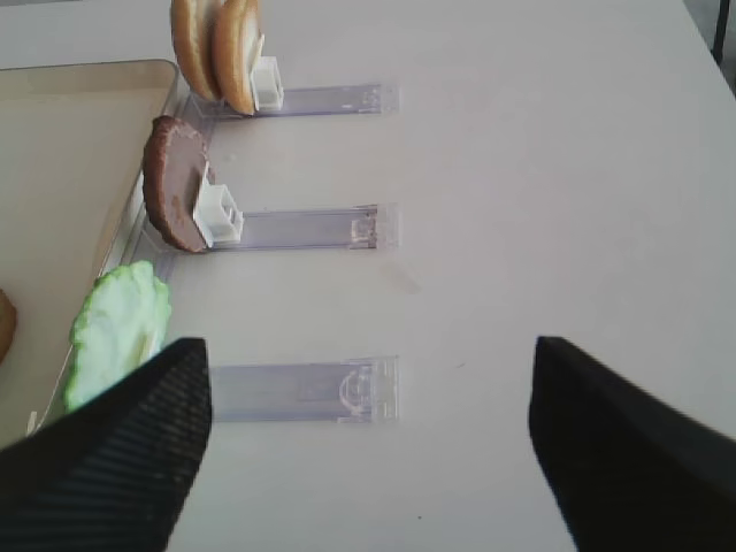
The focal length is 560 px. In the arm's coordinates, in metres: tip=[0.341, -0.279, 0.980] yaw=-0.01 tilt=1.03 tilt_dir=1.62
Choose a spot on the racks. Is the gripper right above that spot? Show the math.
Racks: at (300, 389)
Where the gripper would land: (409, 549)
Gap right in the picture ≈ -0.061 m
Gap up in the picture ≈ 0.087 m
Picture right, in the arm's axes = (cos(yaw), sin(yaw)) = (cos(-0.01), sin(-0.01)) = (1.000, -0.010)
Picture up, in the arm's axes = (-sin(yaw), cos(yaw)) = (0.010, 1.000)
Move = gap right · picture right + gap up · picture up = -0.061 · (1.000, -0.010) + 0.087 · (0.010, 1.000) = (-0.060, 0.088) m
New position = tip + move = (0.341, -0.279) + (-0.060, 0.088) = (0.281, -0.191) m
Length of the move = √((-0.060)² + 0.088²) = 0.107 m
Lined up (within 0.02 m)? 0.107 ≥ 0.02, so no
